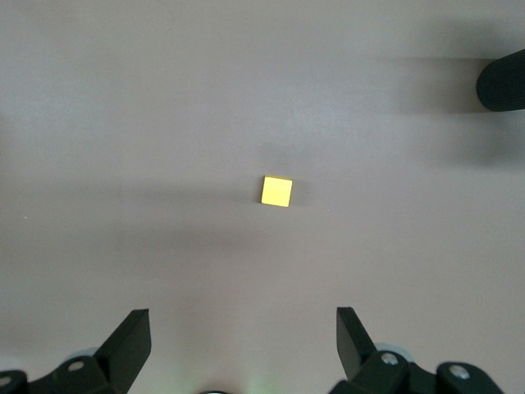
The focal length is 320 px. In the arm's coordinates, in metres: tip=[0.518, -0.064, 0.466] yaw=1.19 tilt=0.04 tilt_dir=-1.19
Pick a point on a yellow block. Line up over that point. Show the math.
Yellow block: at (276, 188)
Going straight down, the gripper lands at: (263, 197)
Error right in the image ≈ 0.022 m
Error up in the image ≈ 0.017 m
Image right, in the arm's axes = (cos(yaw), sin(yaw)) = (cos(1.19), sin(1.19)) = (0.372, 0.928)
Image up, in the arm's axes = (-sin(yaw), cos(yaw)) = (-0.928, 0.372)
Move = error right × image right + error up × image up = 0.022 × (0.372, 0.928) + 0.017 × (-0.928, 0.372) = (-0.008, 0.027) m
New position = tip + move = (0.518, -0.064) + (-0.008, 0.027) = (0.510, -0.037) m
Distance to move = √((-0.008)² + 0.027²) = 0.028 m
Lined up before moving (within 0.02 m)? 0.028 ≥ 0.02, so no
